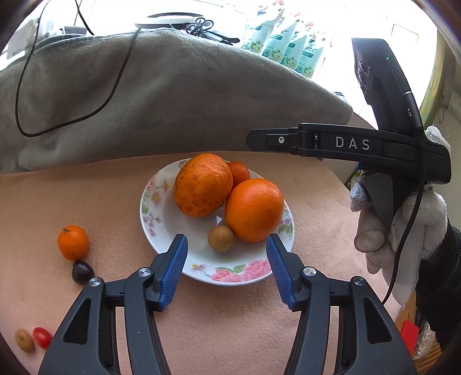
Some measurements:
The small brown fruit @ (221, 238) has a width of 27 mm.
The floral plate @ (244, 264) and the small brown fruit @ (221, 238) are 35 mm apart.
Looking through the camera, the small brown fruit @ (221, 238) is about 166 mm away.
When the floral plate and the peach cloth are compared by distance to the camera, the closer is the peach cloth.
